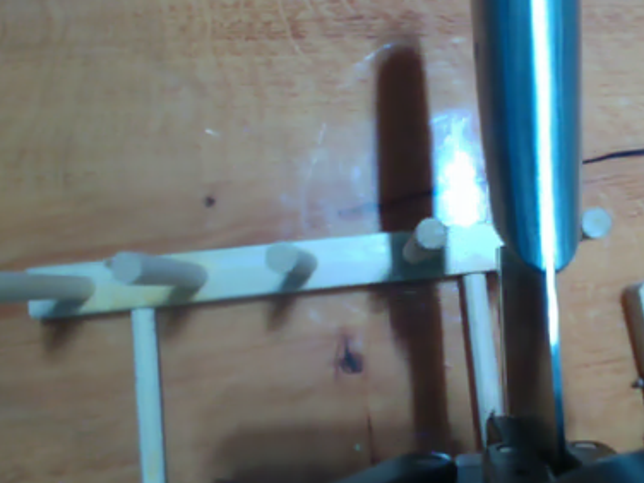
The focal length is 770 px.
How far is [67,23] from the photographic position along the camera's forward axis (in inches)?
13.15

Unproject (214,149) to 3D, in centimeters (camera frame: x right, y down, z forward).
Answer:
(-4.4, -3.8, 32.6)

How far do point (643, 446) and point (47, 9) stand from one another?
0.30m

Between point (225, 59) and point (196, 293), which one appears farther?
point (225, 59)

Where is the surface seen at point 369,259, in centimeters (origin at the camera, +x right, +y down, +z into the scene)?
(1.8, 0.7, 30.0)

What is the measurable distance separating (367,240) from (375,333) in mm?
42

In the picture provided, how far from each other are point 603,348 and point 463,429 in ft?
0.22

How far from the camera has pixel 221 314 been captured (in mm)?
319

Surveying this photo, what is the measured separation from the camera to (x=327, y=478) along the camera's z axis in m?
0.31

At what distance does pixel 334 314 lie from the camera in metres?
0.32

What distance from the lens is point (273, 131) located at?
326mm

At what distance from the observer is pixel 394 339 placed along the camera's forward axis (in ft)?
1.03

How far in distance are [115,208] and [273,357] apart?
8.9 cm

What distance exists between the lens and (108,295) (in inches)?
12.13

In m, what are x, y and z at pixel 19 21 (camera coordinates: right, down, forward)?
(-0.124, -0.091, 0.335)

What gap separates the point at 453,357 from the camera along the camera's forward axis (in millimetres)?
313

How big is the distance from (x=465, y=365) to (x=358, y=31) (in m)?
0.15

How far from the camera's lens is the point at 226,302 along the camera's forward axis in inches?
12.55

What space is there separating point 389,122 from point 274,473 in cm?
15.1
